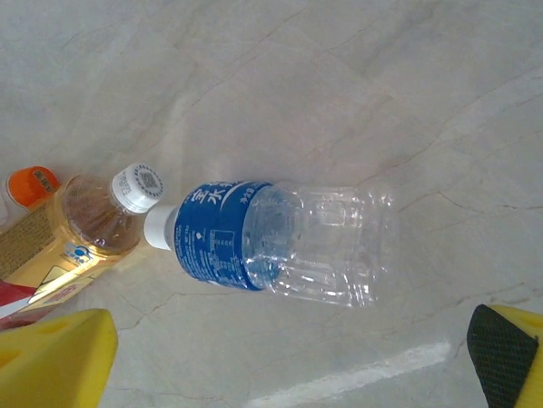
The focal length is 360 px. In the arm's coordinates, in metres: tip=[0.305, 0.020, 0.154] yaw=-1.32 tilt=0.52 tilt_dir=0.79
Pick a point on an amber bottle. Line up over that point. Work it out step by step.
Amber bottle: at (82, 232)
Spot straight below the gripper: (353, 240)
Error right in the picture ≈ -0.160 m
Error up in the picture ≈ 0.008 m
Picture right, in the arm's axes = (cos(yaw), sin(yaw)) = (cos(-1.32), sin(-1.32)) = (0.248, -0.969)
Picture up, in the arm's axes = (-sin(yaw), cos(yaw)) = (0.969, 0.248)
Move = error right * picture right + error up * picture up = -0.160 * (0.248, -0.969) + 0.008 * (0.969, 0.248) = (-0.032, 0.157) m
Target = tip + move = (0.305, 0.020) + (-0.032, 0.157) = (0.273, 0.177) m
Length of the move = sqrt((-0.032)^2 + 0.157^2) = 0.160 m
Already lined up (within 0.02 m)? 0.160 >= 0.02, so no
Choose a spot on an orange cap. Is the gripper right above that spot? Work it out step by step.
Orange cap: at (32, 182)
Spot straight below the gripper: (353, 240)
Error right in the picture ≈ -0.243 m
Error up in the picture ≈ 0.040 m
Picture right, in the arm's axes = (cos(yaw), sin(yaw)) = (cos(-1.32), sin(-1.32)) = (0.248, -0.969)
Picture up, in the arm's axes = (-sin(yaw), cos(yaw)) = (0.969, 0.248)
Move = error right * picture right + error up * picture up = -0.243 * (0.248, -0.969) + 0.040 * (0.969, 0.248) = (-0.022, 0.245) m
Target = tip + move = (0.305, 0.020) + (-0.022, 0.245) = (0.283, 0.265) m
Length of the move = sqrt((-0.022)^2 + 0.245^2) = 0.246 m
Lined up (within 0.02 m)? 0.246 >= 0.02, so no
